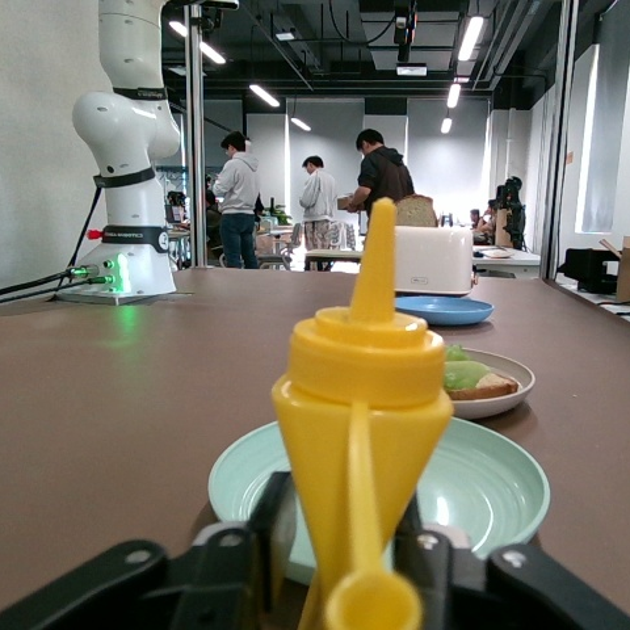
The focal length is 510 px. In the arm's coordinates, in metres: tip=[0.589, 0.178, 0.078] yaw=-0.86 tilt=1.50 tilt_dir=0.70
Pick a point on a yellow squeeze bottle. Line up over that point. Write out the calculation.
Yellow squeeze bottle: at (361, 395)
Going straight down, the gripper lands: below the image
Offset right in the image ≈ 0.006 m
Offset up in the image ≈ -0.046 m, ignoring height (the point only appears above the landing spot because of the viewpoint)
Image right, in the arm's axes = (cos(yaw), sin(yaw)) = (cos(-0.86), sin(-0.86)) = (0.652, -0.758)
Image up, in the arm's axes = (-sin(yaw), cos(yaw)) = (0.758, 0.652)
Move = offset right · image right + offset up · image up = 0.006 · (0.652, -0.758) + (-0.046) · (0.758, 0.652) = (-0.031, -0.035) m
New position = tip + move = (0.589, 0.178) + (-0.031, -0.035) = (0.558, 0.143) m
Distance to move = √((-0.031)² + (-0.035)²) = 0.047 m
Already lined up (within 0.02 m)? 0.047 ≥ 0.02, so no
